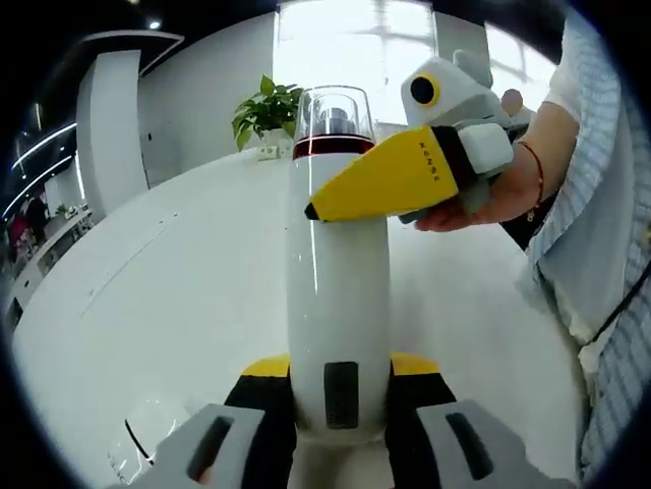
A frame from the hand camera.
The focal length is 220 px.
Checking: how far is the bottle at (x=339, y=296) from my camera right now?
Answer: about 2.8 in
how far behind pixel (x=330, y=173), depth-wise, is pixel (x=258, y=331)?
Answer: about 2.7 in
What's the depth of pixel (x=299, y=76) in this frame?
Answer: about 61.6 in
